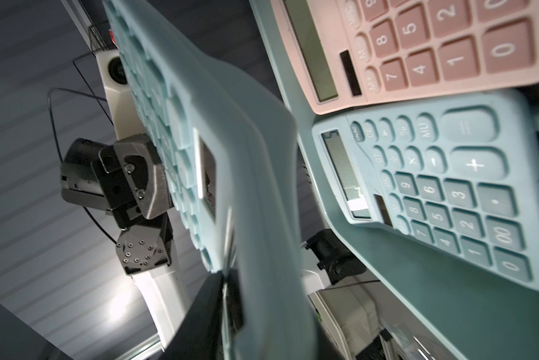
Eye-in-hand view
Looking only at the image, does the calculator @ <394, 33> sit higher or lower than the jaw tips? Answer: Higher.
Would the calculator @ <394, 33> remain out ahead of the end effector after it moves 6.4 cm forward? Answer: Yes.
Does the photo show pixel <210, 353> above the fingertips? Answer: No.
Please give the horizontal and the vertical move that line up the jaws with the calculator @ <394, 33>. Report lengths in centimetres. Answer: Right: 8.2 cm, up: 9.1 cm.
